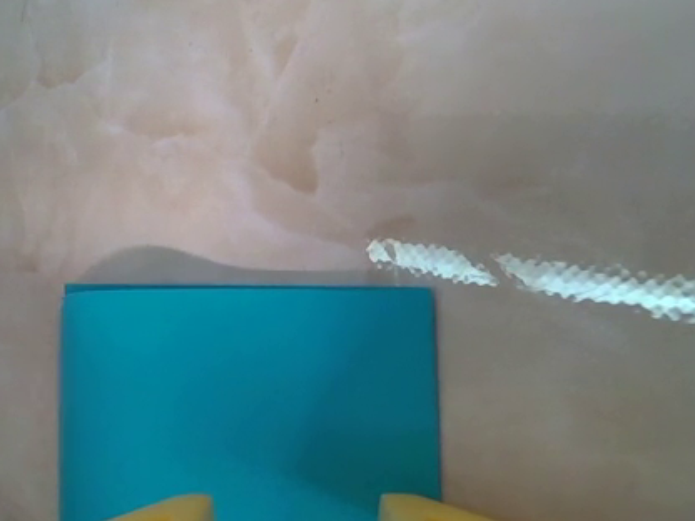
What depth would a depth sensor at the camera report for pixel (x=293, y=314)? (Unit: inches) 4.1 in.
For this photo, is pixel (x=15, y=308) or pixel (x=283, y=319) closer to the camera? Pixel (x=283, y=319).
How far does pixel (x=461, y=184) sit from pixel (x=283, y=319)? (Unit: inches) 1.4 in.
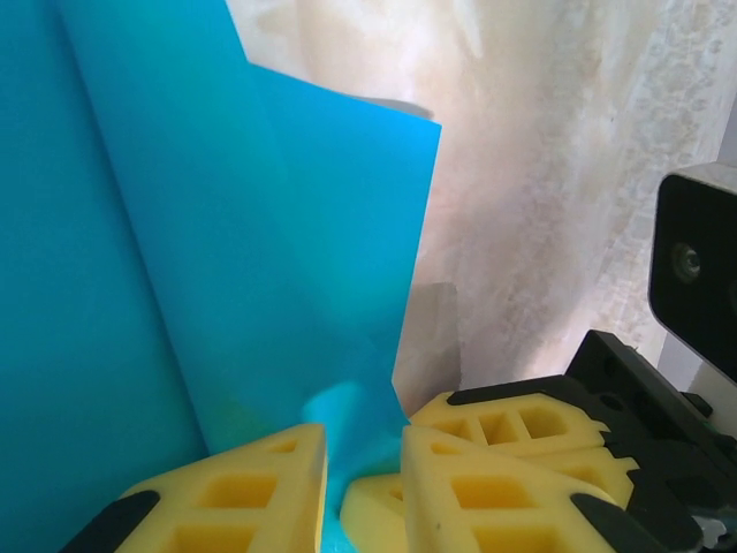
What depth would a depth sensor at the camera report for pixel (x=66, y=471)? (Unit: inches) 2.5 in.
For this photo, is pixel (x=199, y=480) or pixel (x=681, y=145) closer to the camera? Pixel (x=199, y=480).
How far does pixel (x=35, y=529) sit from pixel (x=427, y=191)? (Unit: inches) 3.7 in.
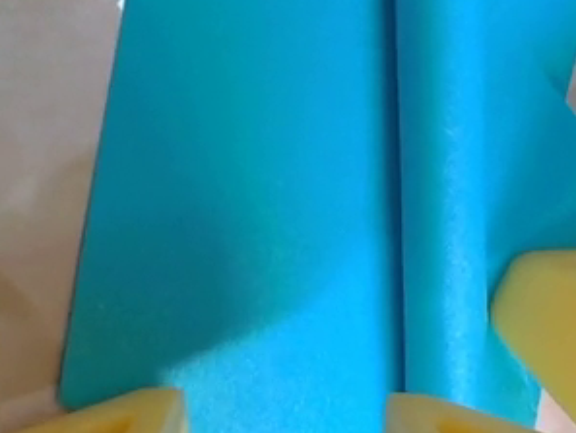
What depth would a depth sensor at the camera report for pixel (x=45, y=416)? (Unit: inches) 3.4 in.
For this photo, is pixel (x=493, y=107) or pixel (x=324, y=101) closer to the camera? Pixel (x=324, y=101).
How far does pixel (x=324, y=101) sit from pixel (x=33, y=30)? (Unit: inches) 1.6 in.
